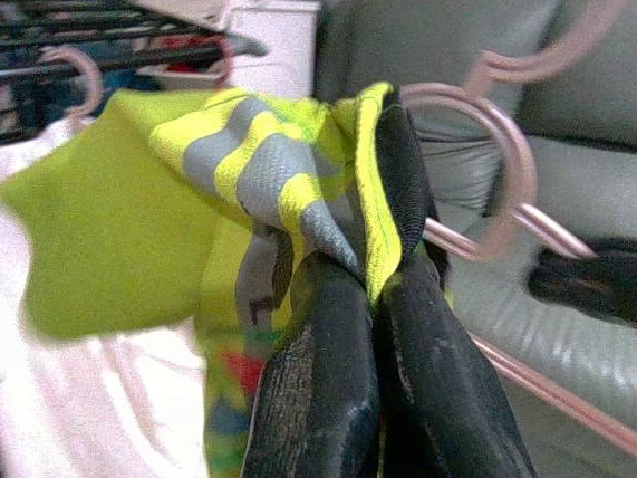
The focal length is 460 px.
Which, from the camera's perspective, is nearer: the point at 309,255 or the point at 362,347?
the point at 362,347

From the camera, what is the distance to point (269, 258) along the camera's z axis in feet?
0.374

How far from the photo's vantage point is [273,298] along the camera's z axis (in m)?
0.114

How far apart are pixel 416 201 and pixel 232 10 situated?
110.0cm

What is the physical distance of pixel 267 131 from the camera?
112 mm

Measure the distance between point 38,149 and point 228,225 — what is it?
0.501 metres

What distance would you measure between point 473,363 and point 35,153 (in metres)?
0.588

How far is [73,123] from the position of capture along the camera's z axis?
1.652ft

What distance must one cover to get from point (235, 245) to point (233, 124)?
0.032 meters

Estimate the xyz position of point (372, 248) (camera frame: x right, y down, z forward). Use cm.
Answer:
(0.9, 0.2, 7.8)

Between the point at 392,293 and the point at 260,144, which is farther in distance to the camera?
the point at 260,144

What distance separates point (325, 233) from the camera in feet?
0.264

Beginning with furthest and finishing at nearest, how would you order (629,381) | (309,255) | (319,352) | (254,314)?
(629,381) → (254,314) → (309,255) → (319,352)

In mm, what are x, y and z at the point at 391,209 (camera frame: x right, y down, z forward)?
(14, -6, 87)

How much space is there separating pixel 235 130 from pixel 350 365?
7.9 centimetres

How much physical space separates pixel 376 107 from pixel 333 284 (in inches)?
2.22

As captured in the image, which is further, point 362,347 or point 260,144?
point 260,144

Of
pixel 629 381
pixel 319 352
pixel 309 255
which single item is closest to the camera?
pixel 319 352

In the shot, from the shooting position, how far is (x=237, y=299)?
0.410 ft

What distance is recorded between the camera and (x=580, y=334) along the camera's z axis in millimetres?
745

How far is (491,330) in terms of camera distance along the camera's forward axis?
765 millimetres

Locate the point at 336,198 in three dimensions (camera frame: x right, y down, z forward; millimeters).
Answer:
(4, -8, 91)

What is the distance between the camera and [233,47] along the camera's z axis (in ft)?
2.151
